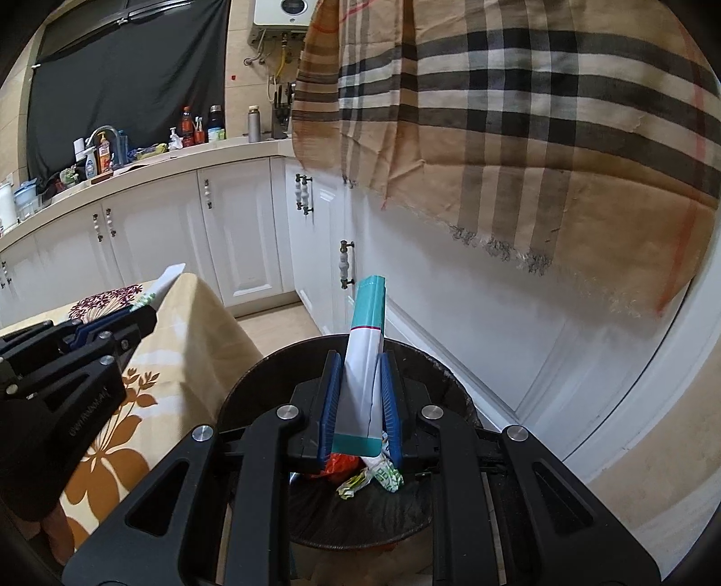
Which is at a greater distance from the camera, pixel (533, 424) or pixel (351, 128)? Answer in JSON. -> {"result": "pixel (351, 128)"}
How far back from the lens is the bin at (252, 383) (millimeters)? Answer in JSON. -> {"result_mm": 312}
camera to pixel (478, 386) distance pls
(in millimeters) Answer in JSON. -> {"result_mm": 351}
